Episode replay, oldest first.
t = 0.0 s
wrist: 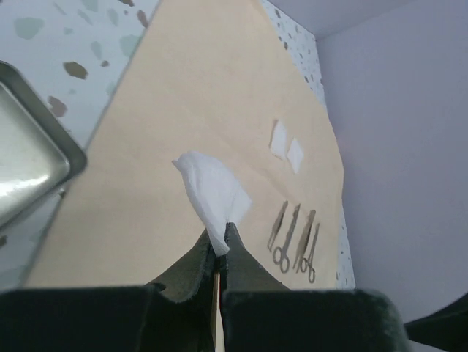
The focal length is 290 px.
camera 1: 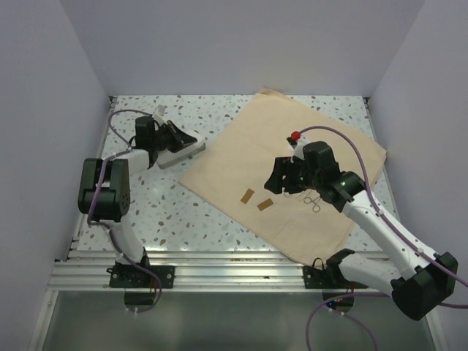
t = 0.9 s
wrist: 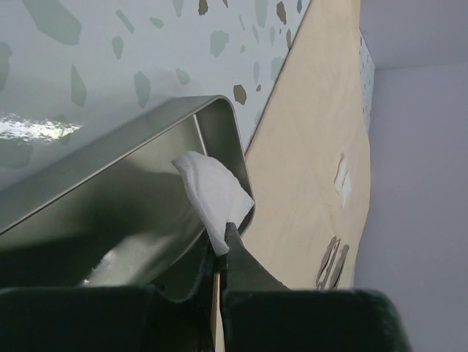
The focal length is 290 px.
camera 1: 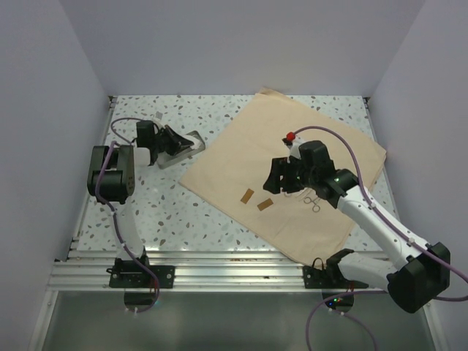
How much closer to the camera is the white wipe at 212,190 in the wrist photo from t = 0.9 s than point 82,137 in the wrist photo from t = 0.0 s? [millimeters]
115 mm
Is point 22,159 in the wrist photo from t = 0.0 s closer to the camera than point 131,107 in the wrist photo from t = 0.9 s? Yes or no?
no
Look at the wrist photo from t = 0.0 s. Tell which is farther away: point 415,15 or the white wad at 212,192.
point 415,15
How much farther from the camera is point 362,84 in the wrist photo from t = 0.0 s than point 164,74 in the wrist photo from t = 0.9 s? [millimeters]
602 mm
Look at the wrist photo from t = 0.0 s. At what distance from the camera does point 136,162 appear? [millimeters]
275 mm
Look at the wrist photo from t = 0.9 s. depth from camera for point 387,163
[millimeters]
786 mm
